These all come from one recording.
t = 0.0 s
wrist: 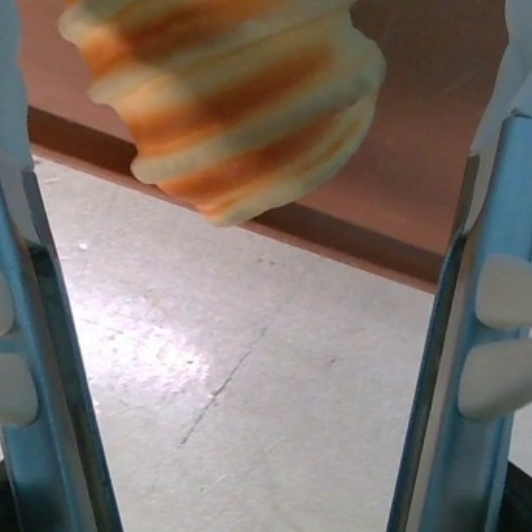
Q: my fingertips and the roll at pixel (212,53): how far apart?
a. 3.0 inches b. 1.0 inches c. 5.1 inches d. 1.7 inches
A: a
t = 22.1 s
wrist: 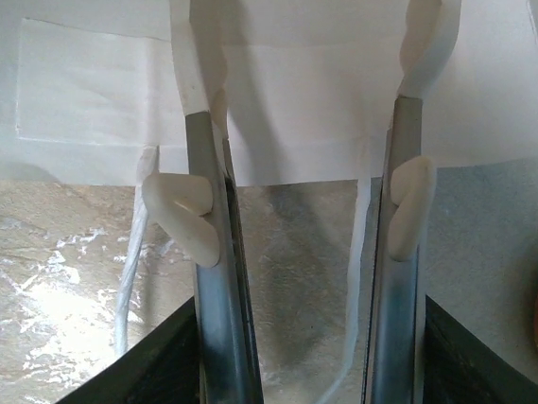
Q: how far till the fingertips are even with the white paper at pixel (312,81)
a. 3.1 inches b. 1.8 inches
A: a
